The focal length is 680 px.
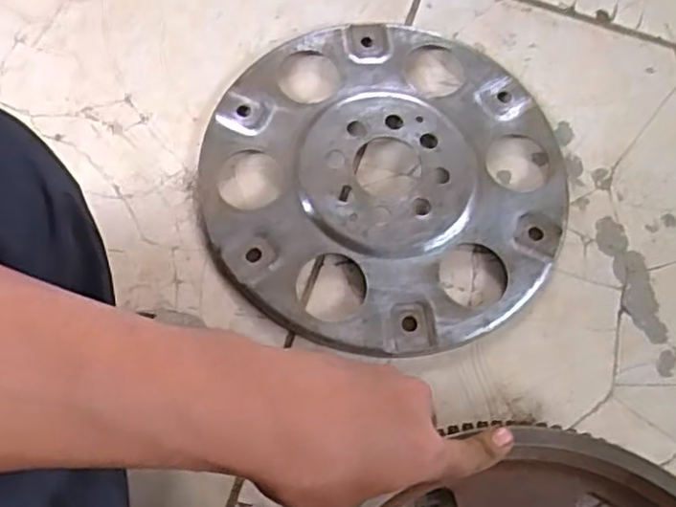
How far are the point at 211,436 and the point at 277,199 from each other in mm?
245

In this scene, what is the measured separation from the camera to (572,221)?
49.7 centimetres

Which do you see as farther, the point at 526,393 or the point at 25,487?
the point at 526,393

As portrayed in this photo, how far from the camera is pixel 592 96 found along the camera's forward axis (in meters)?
0.537

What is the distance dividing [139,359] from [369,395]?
0.348 feet

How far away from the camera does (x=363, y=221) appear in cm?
47.6

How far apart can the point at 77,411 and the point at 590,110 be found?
1.456 ft

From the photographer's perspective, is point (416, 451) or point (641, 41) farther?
point (641, 41)

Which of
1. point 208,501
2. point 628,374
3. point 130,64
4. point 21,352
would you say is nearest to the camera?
point 21,352

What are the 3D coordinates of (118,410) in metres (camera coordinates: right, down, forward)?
(-0.078, 0.056, 0.244)

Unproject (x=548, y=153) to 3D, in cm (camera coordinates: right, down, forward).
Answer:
(15.8, -7.5, 51.4)

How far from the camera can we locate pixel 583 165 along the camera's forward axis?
513 millimetres

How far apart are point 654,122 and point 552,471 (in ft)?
0.936

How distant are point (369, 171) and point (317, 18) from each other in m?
0.146

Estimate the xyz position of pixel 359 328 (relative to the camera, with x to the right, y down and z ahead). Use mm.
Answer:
(14, 50, 456)

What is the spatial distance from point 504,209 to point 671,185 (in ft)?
0.438

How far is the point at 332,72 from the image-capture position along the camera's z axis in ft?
1.759

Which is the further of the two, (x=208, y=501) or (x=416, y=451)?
(x=208, y=501)

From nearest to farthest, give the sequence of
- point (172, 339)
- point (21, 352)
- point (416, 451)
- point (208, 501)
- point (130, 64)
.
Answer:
point (21, 352), point (172, 339), point (416, 451), point (208, 501), point (130, 64)

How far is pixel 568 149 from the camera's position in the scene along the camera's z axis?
20.34 inches

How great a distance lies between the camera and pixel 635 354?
466 millimetres

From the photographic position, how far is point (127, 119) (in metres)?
0.515

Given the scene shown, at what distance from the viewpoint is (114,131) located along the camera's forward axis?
0.511m
